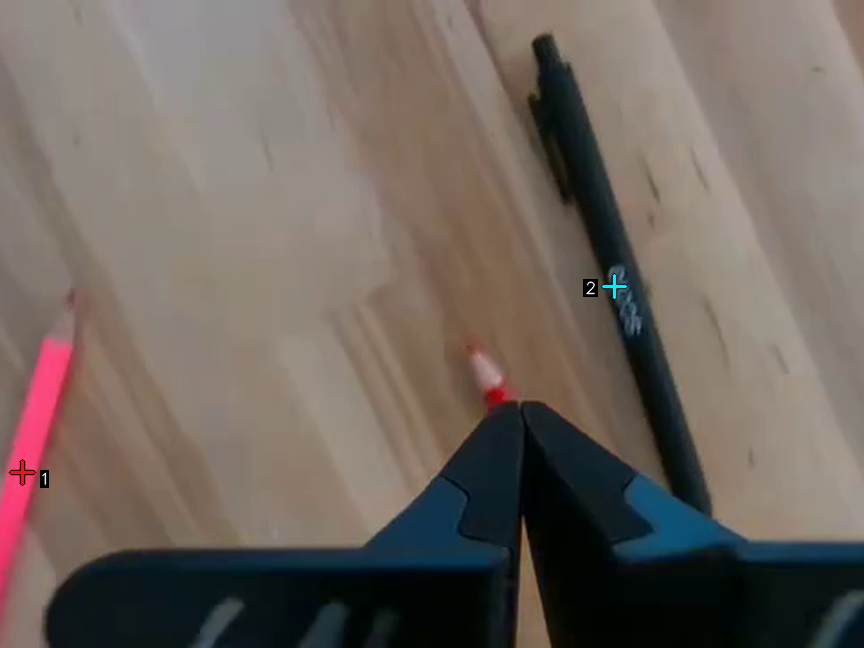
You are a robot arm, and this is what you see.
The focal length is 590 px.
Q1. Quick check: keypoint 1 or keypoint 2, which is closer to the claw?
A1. keypoint 2

